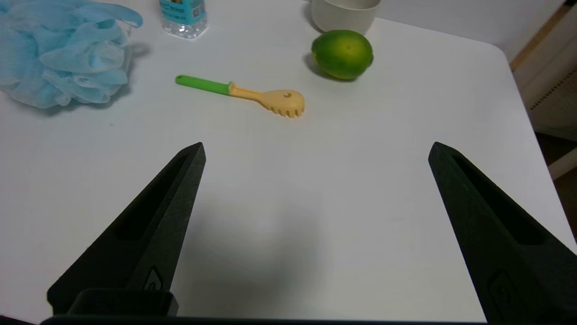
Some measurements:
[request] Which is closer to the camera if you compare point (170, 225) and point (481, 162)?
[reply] point (170, 225)
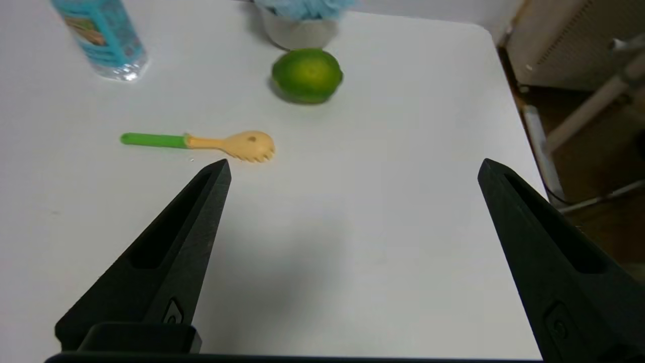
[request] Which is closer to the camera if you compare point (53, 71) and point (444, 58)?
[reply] point (53, 71)
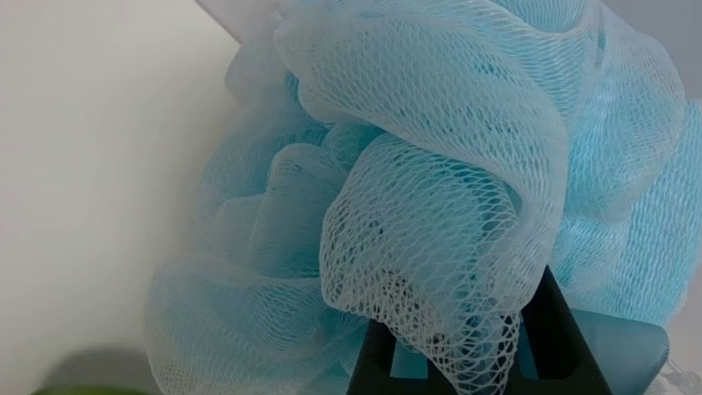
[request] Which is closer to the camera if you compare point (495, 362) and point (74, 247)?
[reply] point (495, 362)
